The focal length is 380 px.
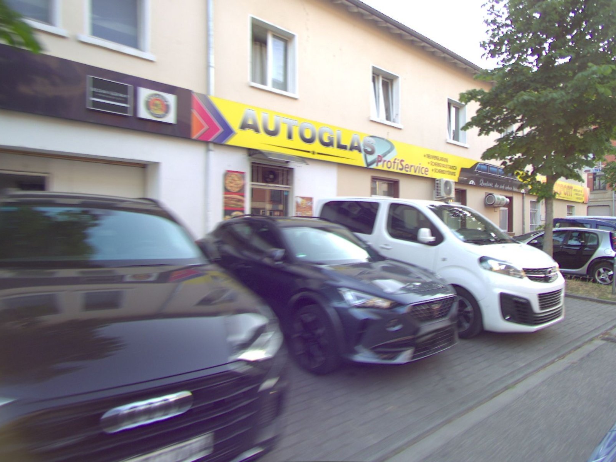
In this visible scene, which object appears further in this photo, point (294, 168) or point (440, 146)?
point (440, 146)

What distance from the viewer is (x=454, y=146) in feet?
49.5

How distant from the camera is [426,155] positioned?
44.9 ft

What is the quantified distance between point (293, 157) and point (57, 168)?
16.2 feet

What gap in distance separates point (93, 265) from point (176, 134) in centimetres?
618

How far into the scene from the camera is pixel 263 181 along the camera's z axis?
10.1 meters

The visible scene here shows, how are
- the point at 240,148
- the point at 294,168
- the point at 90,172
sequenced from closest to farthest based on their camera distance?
the point at 90,172 < the point at 240,148 < the point at 294,168

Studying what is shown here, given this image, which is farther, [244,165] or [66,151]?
[244,165]

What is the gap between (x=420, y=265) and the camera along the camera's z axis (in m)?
4.69

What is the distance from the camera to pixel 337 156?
36.3 feet

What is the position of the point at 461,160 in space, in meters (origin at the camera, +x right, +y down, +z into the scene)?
(6.19, -2.72, 15.07)

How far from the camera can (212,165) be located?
895cm

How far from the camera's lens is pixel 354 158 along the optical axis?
1147 cm

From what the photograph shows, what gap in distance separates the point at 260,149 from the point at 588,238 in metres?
9.30

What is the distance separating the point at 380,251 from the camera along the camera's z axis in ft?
17.3

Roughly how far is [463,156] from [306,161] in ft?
28.1

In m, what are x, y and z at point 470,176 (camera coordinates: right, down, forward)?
(6.76, -2.16, 15.50)

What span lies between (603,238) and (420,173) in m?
5.75

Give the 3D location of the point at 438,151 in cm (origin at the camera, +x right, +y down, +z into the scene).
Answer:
(491, -286, 1410)

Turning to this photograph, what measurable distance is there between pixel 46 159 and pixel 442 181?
467 inches

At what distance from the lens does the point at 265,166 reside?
1012 centimetres

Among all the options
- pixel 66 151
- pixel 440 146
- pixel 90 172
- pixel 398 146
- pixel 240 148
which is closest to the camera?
pixel 66 151
